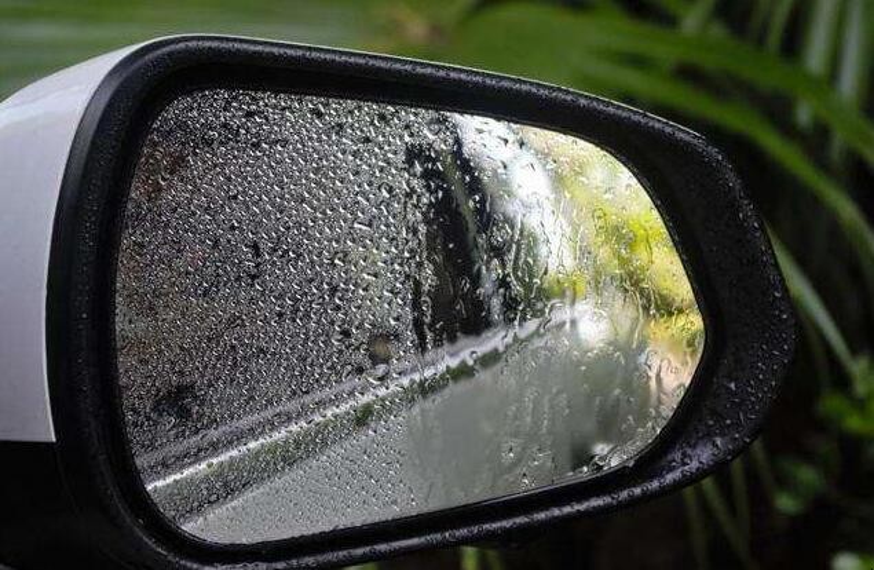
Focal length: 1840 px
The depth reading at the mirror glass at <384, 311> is 550 millimetres.
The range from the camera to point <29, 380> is 450 millimetres.
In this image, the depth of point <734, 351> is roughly 609 millimetres.
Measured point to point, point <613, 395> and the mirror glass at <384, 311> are 108 millimetres apart.
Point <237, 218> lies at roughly 516 millimetres from the camera.
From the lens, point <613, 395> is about 621 millimetres away.
